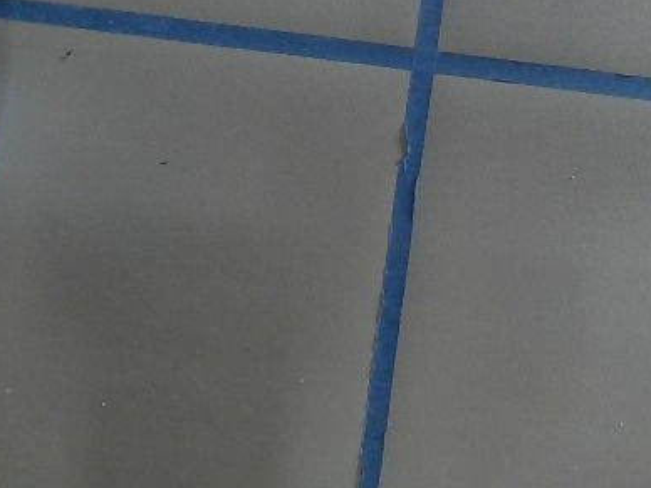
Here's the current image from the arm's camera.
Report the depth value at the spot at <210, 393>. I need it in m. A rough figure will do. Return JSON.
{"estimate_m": 0.35}
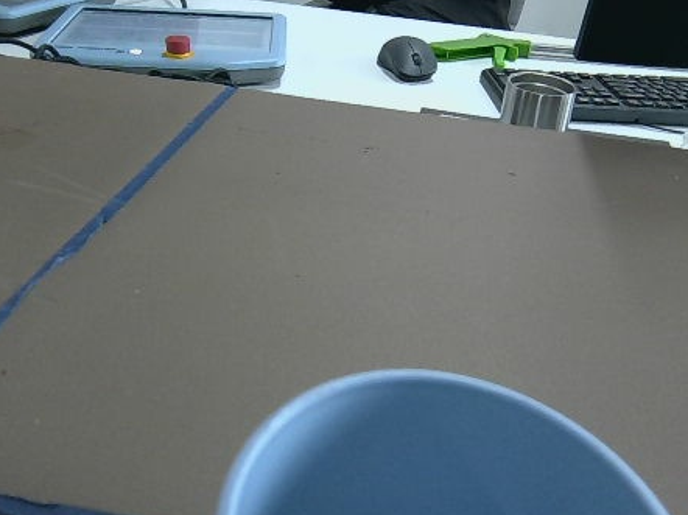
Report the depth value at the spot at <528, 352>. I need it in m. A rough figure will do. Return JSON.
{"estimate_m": 0.33}
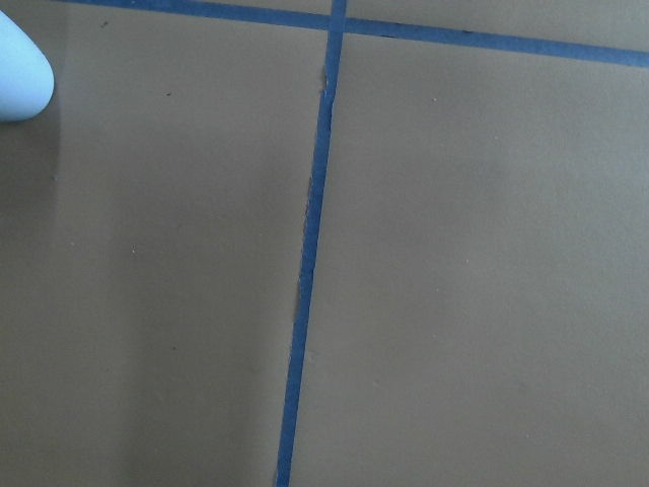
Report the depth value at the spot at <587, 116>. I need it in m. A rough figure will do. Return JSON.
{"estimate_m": 0.32}
